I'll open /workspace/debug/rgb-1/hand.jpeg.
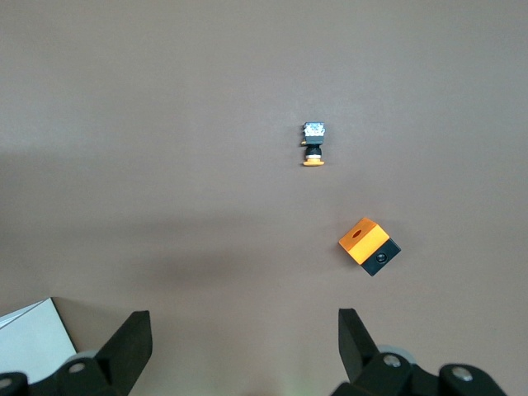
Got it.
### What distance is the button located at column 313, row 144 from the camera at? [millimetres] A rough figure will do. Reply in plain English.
It's about 583 mm away.

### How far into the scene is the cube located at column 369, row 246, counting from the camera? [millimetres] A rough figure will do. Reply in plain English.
Roughly 552 mm.

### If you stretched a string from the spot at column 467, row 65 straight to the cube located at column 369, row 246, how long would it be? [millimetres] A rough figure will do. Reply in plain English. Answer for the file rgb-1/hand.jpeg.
Roughly 384 mm in a straight line.

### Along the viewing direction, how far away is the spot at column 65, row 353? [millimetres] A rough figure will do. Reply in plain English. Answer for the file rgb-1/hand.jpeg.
The spot at column 65, row 353 sits about 621 mm away.

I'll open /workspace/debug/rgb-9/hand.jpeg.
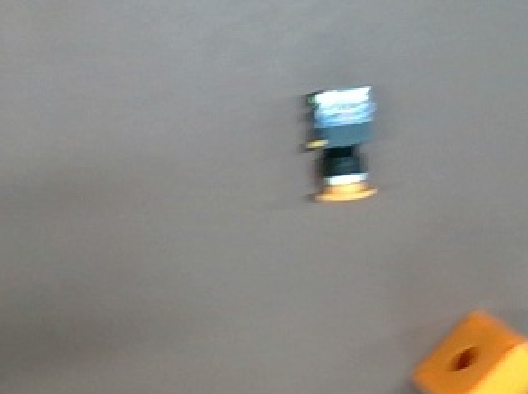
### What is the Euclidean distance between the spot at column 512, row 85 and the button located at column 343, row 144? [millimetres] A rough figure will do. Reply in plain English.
Best guess: 138 mm.

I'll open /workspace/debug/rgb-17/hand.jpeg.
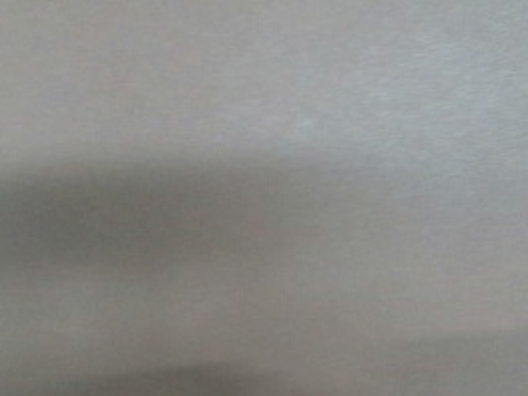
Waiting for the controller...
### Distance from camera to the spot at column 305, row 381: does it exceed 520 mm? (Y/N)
N.

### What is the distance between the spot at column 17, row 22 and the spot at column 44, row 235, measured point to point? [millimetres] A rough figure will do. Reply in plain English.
Just about 61 mm.

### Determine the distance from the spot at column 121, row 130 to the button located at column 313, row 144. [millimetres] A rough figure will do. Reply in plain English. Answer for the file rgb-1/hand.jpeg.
It's about 362 mm.

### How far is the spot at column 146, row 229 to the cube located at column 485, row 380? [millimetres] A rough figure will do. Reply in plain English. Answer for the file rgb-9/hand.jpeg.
About 261 mm.

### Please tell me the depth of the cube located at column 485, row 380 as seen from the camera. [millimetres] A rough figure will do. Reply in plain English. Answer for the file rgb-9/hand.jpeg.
About 489 mm.

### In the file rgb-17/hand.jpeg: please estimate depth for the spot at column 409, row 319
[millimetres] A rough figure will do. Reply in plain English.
It's roughly 221 mm from the lens.

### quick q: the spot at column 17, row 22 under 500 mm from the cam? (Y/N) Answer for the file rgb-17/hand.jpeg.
Y.

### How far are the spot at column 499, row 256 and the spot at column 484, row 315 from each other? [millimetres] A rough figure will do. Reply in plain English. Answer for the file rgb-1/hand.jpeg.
Approximately 128 mm.

